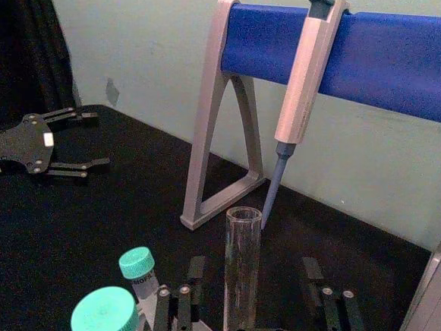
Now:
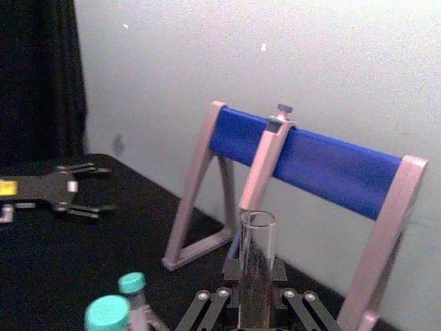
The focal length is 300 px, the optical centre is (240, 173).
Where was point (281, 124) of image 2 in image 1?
[333, 2]
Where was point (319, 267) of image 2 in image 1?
[372, 208]
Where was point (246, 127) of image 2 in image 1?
[270, 27]
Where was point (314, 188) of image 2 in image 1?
[387, 100]
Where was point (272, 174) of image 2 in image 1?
[319, 90]
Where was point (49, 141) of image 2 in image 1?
[35, 96]
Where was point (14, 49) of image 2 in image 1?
out of view
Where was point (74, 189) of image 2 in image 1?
[50, 143]
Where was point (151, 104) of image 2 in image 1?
[140, 31]
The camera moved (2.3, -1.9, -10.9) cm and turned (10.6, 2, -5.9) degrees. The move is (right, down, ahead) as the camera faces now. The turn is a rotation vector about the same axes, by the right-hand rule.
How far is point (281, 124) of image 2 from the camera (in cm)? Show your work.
Same point in image 1: (333, 2)
Lens distortion: small
Without the rotation = (333, 2) rotated by (-10.6, -2, 5.9) degrees = (328, 79)
Disparity in x = 328 - 281 = 47 px
Pixels from centre = 328 - 240 = 88 px
Depth = (focal length · move right - pixels from centre · move ahead) / disparity = (300 · 2.3 - 88 · (-10.9)) / 47 = (690 - (-959.2)) / 47 = 1649.2 / 47 = 35.1 cm
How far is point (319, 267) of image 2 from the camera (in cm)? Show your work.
Same point in image 1: (372, 208)
Lens distortion: small
Without the rotation = (372, 208) rotated by (-10.6, -2, 5.9) degrees = (358, 279)
Disparity in x = 358 - 319 = 39 px
Pixels from centre = 358 - 240 = 118 px
Depth = (focal length · move right - pixels from centre · move ahead) / disparity = (300 · 2.3 - 118 · (-10.9)) / 39 = (690 - (-1286.2)) / 39 = 1976.2 / 39 = 50.7 cm
